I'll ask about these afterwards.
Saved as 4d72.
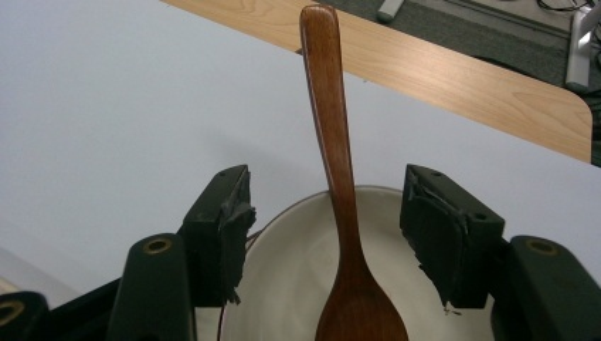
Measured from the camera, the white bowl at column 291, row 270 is 5.9 inches away.
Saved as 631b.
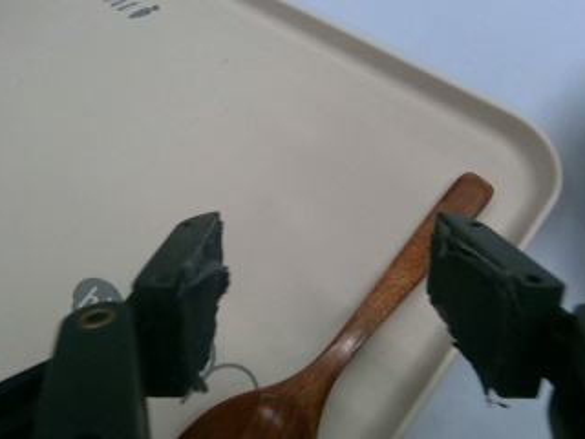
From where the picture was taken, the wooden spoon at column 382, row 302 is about 6.0 inches away.
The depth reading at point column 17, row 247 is 7.0 inches.
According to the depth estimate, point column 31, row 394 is 2.5 inches from the camera.
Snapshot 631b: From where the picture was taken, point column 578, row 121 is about 7.6 inches away.
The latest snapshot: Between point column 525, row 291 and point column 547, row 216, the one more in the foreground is point column 525, row 291.
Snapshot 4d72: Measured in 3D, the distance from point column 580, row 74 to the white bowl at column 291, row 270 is 54.8 inches.
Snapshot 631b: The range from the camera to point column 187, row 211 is 7.2 inches.
